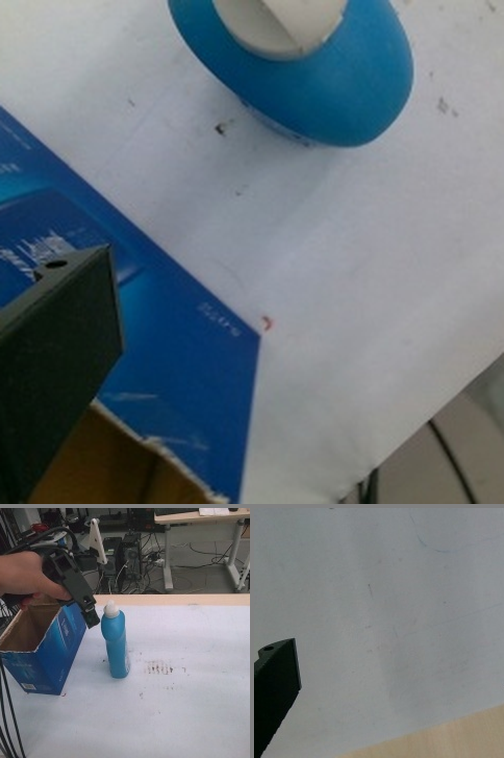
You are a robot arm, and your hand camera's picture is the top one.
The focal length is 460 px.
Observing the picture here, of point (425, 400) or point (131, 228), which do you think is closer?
point (131, 228)

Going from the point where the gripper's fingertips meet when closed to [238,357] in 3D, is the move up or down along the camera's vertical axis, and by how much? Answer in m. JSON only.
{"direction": "down", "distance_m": 0.054}

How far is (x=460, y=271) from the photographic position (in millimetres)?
306

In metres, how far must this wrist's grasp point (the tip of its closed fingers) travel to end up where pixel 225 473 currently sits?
0.108

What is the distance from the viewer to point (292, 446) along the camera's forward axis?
34.3cm

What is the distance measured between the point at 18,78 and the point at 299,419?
11.69 inches

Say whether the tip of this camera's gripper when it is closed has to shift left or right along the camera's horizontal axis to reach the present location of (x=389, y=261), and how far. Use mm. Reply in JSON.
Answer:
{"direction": "right", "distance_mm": 74}

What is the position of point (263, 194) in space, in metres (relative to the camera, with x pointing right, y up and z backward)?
(0.008, 0.038, -0.302)

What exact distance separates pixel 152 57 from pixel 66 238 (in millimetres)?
132

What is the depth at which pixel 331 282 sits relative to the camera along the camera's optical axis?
313 millimetres

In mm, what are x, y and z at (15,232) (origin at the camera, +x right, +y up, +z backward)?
(-98, 8, -201)

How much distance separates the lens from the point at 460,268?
0.305 metres

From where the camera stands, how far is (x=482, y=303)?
1.017ft

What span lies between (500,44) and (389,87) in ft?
0.637

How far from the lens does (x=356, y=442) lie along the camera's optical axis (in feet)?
1.117

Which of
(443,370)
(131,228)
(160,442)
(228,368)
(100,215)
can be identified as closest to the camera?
(160,442)

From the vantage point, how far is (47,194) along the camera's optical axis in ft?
0.821

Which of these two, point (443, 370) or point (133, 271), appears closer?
point (133, 271)

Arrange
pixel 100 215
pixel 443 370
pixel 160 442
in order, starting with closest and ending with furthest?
pixel 160 442, pixel 100 215, pixel 443 370

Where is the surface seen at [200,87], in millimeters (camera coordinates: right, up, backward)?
(-32, 104, -290)

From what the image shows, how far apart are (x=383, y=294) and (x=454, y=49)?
0.545ft

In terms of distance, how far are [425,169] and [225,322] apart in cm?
16.5

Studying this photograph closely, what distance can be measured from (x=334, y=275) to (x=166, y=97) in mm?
160

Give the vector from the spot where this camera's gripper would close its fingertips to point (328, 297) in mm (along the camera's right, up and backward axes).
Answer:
(33, -24, -204)

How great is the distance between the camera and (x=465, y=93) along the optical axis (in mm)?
279

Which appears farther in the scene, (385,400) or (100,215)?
(385,400)

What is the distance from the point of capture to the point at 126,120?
29.8 centimetres
